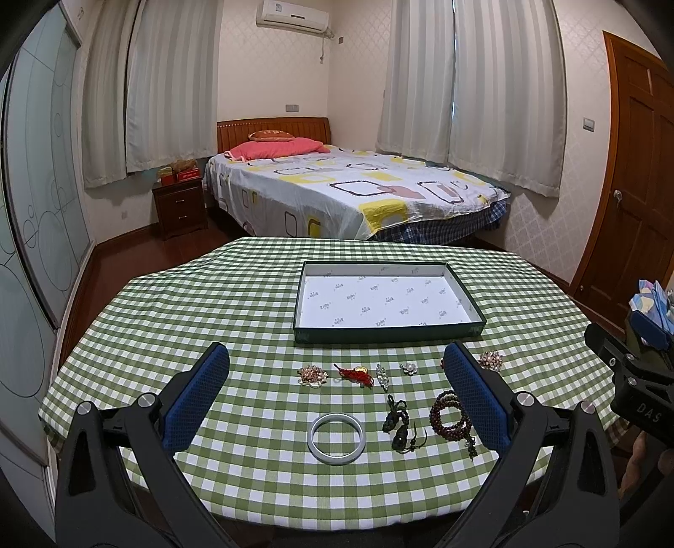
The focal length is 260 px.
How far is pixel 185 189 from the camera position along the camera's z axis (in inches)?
73.36

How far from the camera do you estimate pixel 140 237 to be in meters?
1.981

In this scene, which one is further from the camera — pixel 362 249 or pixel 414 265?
pixel 362 249

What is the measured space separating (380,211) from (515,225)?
1.427 m

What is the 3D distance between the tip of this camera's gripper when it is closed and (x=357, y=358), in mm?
270

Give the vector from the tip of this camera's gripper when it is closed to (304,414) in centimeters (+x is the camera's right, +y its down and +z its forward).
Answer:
(-4.1, 14.7, 16.4)

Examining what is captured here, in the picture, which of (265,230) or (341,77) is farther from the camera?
(341,77)

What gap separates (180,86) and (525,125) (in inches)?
110.59

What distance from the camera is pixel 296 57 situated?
2.199 meters

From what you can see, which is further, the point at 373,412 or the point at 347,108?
the point at 347,108

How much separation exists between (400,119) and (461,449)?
2.418 meters

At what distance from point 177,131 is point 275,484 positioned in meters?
2.584

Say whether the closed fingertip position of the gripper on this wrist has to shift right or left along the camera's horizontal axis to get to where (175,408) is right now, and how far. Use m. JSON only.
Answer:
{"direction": "left", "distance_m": 0.054}

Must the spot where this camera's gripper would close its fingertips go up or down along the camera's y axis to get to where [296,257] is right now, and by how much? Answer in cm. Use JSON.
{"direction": "up", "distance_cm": 7.3}

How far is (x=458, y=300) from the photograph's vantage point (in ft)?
1.649

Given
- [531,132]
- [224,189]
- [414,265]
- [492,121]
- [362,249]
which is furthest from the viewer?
[224,189]

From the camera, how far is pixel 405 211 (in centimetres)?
89.8

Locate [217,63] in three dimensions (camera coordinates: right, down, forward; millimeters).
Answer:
(-1114, -1947, 1635)

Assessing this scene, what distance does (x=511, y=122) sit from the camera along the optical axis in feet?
4.129

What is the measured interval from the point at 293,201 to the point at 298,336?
0.776m

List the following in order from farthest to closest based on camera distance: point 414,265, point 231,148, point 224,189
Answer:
1. point 231,148
2. point 224,189
3. point 414,265

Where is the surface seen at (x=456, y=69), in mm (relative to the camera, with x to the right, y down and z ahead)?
(936, -1585, 1406)

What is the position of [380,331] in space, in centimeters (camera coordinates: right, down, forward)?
(6.6, 9.1, 38.9)

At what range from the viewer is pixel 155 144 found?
1.688 meters

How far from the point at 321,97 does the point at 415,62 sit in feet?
4.623

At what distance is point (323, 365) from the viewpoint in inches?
14.45

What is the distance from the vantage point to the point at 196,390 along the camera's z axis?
0.080 metres
